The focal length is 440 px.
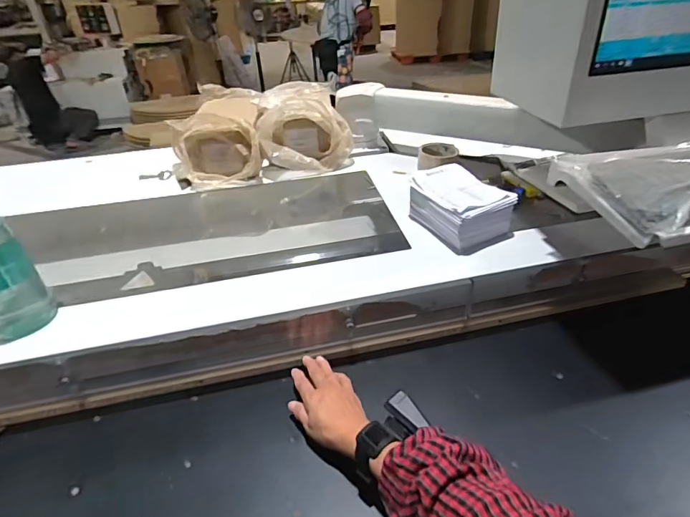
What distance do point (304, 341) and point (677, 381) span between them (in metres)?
0.841

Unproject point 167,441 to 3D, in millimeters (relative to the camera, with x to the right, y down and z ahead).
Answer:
(-229, 238, 585)

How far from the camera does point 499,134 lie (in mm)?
1074

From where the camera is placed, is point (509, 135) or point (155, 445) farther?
point (509, 135)

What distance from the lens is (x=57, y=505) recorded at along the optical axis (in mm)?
525

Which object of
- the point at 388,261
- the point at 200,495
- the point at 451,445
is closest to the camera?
the point at 451,445

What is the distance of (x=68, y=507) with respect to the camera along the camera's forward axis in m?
0.523

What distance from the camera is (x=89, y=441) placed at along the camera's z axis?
1.951 ft

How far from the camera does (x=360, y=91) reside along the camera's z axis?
99.4 cm

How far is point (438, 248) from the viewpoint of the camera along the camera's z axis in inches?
28.59

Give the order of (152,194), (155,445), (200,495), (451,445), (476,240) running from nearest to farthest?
(451,445)
(200,495)
(155,445)
(476,240)
(152,194)

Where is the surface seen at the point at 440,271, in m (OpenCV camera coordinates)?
(0.158, 0.021, 0.713)

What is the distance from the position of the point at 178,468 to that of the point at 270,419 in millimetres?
121

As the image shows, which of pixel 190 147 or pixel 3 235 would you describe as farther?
pixel 190 147

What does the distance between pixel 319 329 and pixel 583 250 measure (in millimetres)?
414

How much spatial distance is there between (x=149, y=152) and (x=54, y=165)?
207mm

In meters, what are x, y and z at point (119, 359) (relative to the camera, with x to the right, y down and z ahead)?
(-0.292, 0.131, 0.588)

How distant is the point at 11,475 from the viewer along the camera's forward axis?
56.3 cm

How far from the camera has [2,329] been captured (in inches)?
23.83

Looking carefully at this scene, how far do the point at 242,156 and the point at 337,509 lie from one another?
2.310 ft

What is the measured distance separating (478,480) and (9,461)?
22.82 inches

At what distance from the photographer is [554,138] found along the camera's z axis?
0.910 metres

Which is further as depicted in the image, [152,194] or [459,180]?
[152,194]
